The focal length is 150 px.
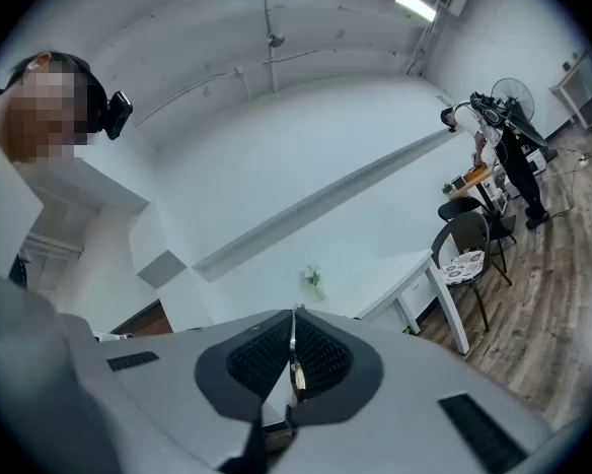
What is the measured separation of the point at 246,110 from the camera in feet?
4.983

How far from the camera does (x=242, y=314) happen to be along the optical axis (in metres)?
1.147

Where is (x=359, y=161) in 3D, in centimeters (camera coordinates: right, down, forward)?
(59.3, -70.1, 128.0)

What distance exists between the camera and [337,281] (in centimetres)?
119.4

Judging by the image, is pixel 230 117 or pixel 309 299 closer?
pixel 309 299

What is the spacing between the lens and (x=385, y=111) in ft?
4.948

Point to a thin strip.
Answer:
(295, 366)

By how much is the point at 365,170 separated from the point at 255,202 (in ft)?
3.610

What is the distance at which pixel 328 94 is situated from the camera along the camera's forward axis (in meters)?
1.578

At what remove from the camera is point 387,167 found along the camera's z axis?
1.453 meters

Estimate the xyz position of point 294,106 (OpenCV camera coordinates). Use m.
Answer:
(-0.020, -1.589, 1.511)

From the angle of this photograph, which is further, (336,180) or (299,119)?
(299,119)

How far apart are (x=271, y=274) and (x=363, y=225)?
908mm

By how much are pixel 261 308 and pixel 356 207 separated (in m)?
1.207

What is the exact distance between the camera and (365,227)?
4.255 ft

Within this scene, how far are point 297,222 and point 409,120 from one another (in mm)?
2123

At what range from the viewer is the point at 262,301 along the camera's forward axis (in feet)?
3.838

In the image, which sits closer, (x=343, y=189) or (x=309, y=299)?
(x=309, y=299)
